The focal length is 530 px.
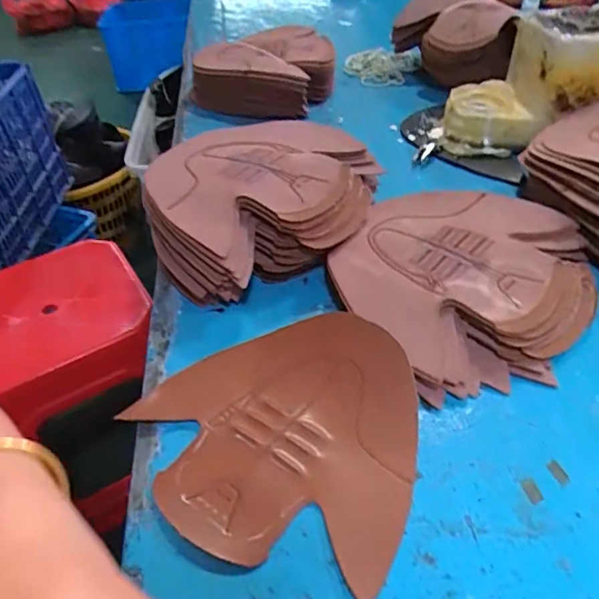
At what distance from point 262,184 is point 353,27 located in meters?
1.086

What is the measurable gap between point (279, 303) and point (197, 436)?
0.134 metres

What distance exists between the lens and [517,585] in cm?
26.4

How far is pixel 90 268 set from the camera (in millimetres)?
943

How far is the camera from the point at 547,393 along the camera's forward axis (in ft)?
1.133

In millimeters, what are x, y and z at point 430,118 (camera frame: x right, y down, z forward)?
(164, -226, 667)

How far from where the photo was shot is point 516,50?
24.09 inches

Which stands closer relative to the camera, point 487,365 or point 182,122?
point 487,365

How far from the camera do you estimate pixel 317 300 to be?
1.393ft

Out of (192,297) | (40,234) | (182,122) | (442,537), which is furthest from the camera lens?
(40,234)

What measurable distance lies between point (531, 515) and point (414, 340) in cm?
12.4

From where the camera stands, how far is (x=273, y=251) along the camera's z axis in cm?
42.8

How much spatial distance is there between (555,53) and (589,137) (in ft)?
0.364

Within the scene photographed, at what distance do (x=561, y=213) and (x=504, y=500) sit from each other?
24.8 centimetres

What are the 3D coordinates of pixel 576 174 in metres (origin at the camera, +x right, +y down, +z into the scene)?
(0.229, -0.103, 0.440)

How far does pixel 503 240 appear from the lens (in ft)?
1.352

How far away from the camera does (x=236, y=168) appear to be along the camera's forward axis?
17.87 inches

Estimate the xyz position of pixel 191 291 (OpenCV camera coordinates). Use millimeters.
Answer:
(-86, -6, 423)

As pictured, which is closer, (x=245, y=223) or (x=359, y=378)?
(x=359, y=378)

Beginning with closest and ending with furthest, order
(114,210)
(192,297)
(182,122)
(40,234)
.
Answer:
1. (192,297)
2. (182,122)
3. (40,234)
4. (114,210)

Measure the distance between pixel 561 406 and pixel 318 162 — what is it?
269 millimetres

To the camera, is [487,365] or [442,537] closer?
[442,537]

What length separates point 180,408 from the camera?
0.350 metres
